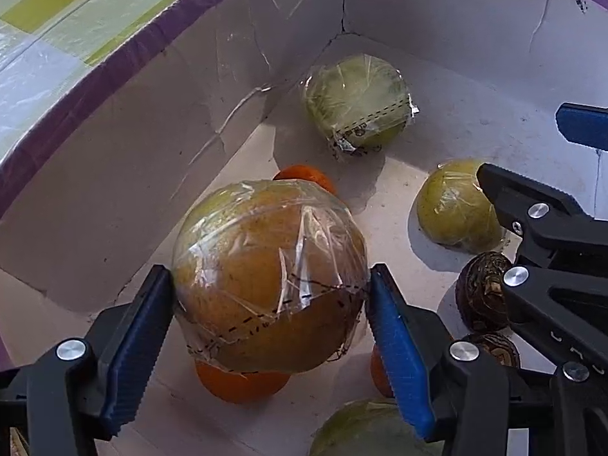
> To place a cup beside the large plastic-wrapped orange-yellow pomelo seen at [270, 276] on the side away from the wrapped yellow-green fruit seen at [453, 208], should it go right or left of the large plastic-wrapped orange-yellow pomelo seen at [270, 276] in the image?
left
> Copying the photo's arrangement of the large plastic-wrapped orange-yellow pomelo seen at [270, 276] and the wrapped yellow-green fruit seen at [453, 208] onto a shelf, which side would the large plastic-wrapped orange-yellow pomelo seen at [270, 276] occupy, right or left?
left
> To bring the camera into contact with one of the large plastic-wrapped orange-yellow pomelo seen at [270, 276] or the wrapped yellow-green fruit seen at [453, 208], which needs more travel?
the wrapped yellow-green fruit
